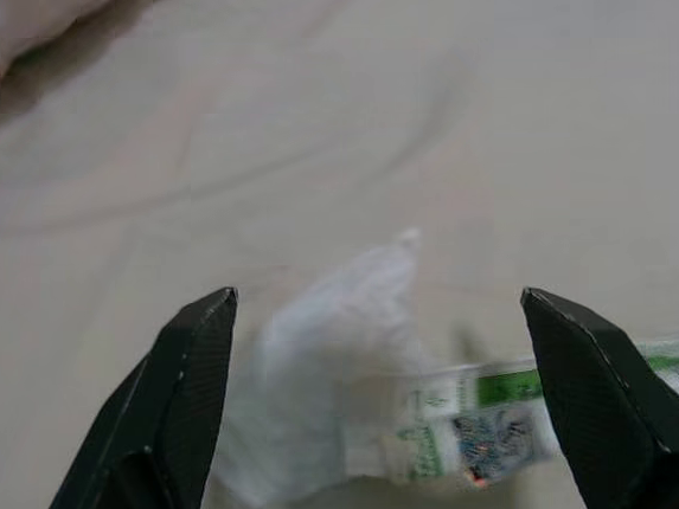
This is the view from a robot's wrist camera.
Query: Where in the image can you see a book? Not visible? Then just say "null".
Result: null
